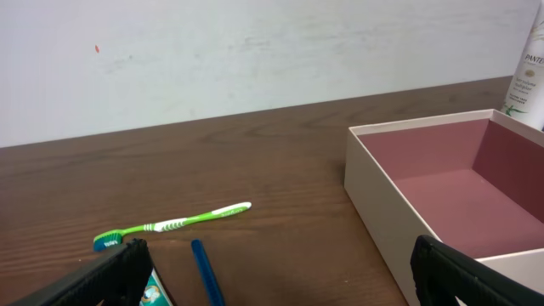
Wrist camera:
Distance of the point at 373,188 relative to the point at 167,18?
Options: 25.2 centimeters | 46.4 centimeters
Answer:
46.4 centimeters
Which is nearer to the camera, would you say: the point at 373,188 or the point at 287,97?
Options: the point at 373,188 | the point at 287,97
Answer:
the point at 373,188
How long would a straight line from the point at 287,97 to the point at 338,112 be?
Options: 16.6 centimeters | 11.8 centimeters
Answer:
11.8 centimeters
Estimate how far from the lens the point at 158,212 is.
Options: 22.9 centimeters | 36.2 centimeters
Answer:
36.2 centimeters
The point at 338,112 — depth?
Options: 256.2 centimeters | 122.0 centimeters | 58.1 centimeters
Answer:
58.1 centimeters
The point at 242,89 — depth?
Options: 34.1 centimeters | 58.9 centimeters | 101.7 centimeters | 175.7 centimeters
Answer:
58.9 centimeters
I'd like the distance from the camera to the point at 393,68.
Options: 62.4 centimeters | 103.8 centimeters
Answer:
62.4 centimeters
